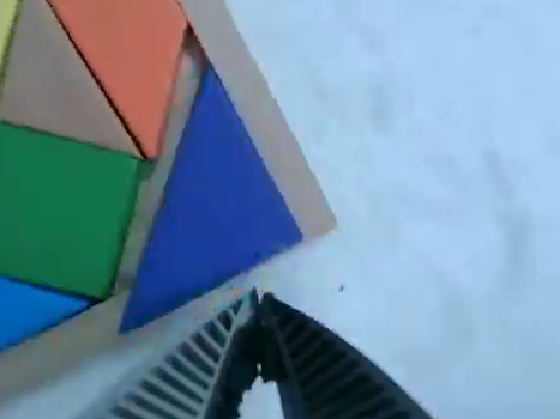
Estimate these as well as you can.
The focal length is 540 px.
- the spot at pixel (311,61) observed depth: 14 cm
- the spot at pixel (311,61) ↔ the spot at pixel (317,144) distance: 2 cm
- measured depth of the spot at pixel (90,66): 13 cm
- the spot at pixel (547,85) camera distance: 14 cm
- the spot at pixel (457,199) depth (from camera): 14 cm
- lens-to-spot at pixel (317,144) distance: 14 cm
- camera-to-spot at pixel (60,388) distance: 14 cm
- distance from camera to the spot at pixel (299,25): 14 cm
